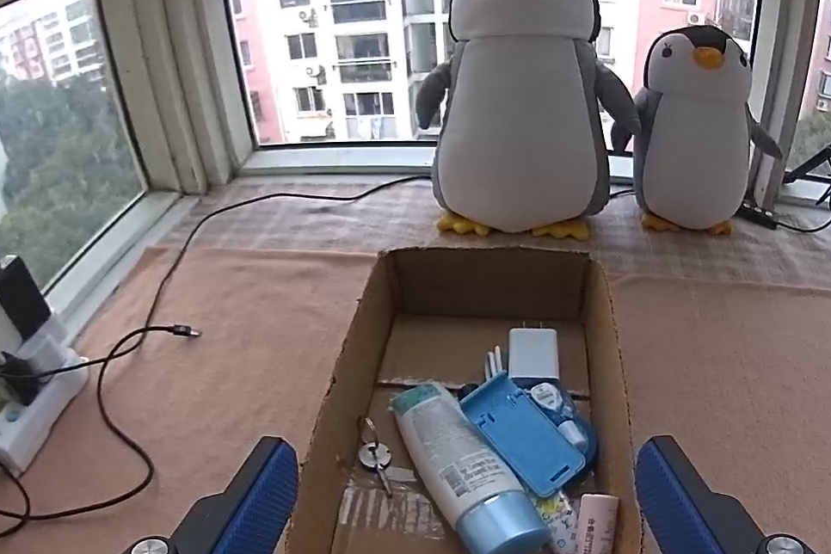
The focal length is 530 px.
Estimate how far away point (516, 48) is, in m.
0.428
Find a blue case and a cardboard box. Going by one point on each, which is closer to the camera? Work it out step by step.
Blue case: pixel (508, 418), depth: about 30.7 cm
Cardboard box: pixel (432, 313), depth: about 43.0 cm
Depths: 30.7 < 43.0
Closer: blue case
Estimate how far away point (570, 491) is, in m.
0.305
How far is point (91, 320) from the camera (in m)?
0.447
